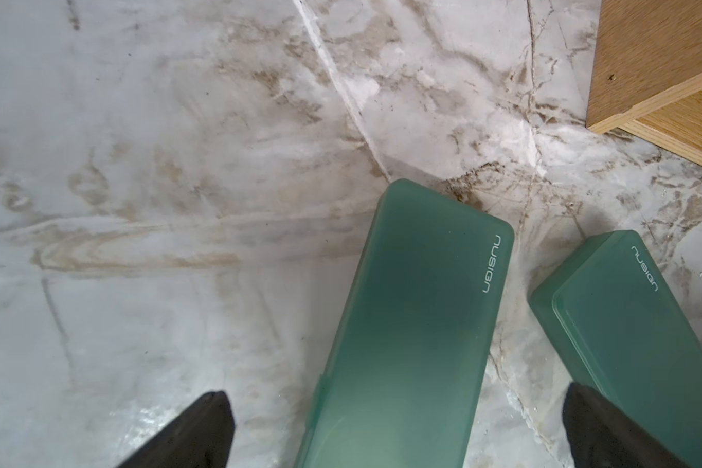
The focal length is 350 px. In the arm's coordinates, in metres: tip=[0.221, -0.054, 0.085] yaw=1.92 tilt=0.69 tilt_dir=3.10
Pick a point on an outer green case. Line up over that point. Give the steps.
Outer green case: at (389, 424)
Where the gripper would land: (363, 361)
Offset right in the image ≈ 0.011 m
Offset up in the image ≈ -0.022 m
Image right, in the arm's axes = (cos(yaw), sin(yaw)) = (cos(1.92), sin(1.92)) = (-0.342, 0.940)
Image up, in the arm's axes = (-sin(yaw), cos(yaw)) = (-0.940, -0.342)
Move = offset right × image right + offset up × image up = 0.011 × (-0.342, 0.940) + (-0.022) × (-0.940, -0.342) = (0.017, 0.018) m
Goal = tip + move = (0.221, -0.054) + (0.017, 0.018) = (0.238, -0.036) m
Length of the move = √(0.017² + 0.018²) = 0.025 m
Lined up to begin with (within 0.02 m)? 0.025 ≥ 0.02, so no
